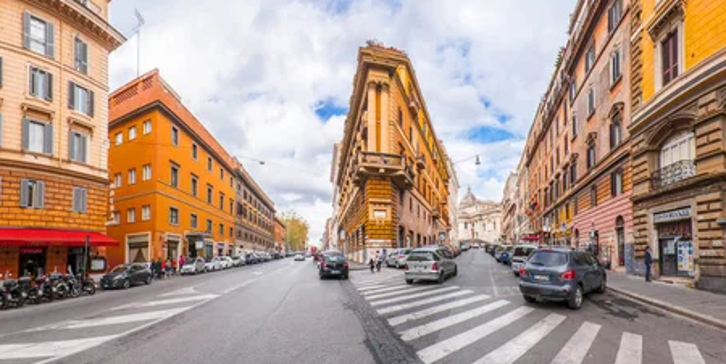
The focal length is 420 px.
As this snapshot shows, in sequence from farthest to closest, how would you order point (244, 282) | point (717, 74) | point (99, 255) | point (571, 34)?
point (571, 34) > point (99, 255) > point (244, 282) > point (717, 74)

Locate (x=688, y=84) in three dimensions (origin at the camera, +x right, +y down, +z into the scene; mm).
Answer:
(12161, -3653, 15235)

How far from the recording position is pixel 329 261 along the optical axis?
74.2 feet

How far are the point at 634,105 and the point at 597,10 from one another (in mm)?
9559

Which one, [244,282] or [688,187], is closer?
[688,187]

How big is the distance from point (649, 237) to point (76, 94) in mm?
31626

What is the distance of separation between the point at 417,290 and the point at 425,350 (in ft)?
28.8

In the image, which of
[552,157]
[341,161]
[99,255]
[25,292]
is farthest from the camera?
[341,161]

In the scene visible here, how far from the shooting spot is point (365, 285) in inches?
723

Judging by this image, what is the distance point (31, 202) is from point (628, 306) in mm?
26814

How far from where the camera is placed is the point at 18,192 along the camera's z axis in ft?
69.6

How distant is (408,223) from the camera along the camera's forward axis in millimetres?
43089

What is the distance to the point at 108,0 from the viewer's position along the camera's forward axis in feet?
94.7

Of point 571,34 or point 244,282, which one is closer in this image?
point 244,282

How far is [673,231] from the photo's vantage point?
17048mm

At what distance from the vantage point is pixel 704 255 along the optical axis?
14.5 m

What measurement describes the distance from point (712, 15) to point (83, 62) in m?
31.7

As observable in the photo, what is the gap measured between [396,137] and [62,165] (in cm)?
2369

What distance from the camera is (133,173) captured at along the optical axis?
36905 millimetres

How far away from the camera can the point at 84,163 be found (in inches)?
996

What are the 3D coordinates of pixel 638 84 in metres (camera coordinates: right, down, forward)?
(13.36, -4.74, 19.83)

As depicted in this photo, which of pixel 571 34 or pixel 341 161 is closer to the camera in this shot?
pixel 571 34

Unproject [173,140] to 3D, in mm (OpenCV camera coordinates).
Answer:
(-17185, -3755, 38042)
